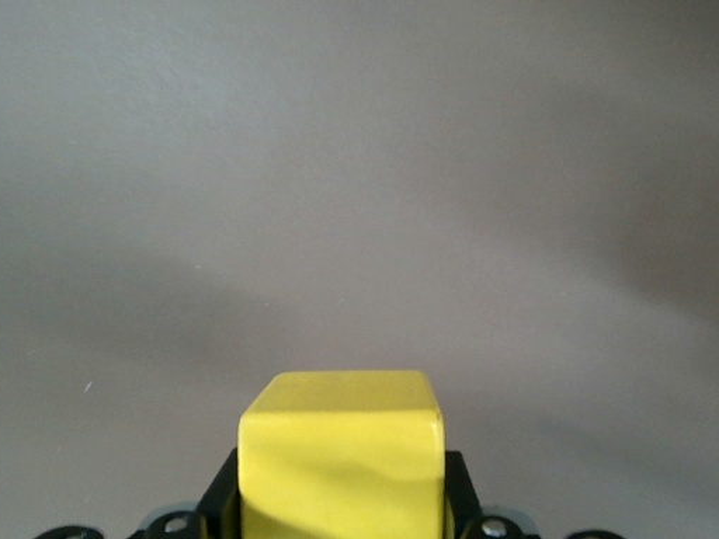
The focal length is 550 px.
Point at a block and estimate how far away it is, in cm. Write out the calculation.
Position in the image: (341, 449)
Opposite edges: (240, 491), (442, 487)
Size in the image = √((442 - 240)² + (491 - 487)²) = 202 px
Physical size ≈ 5.0 cm
Distance from the camera = focal length · physical size / size in the image = 550 · 5.0 / 202 = 13.6 cm
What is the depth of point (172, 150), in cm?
31.1
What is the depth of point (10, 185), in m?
0.32
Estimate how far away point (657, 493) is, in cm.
32.1
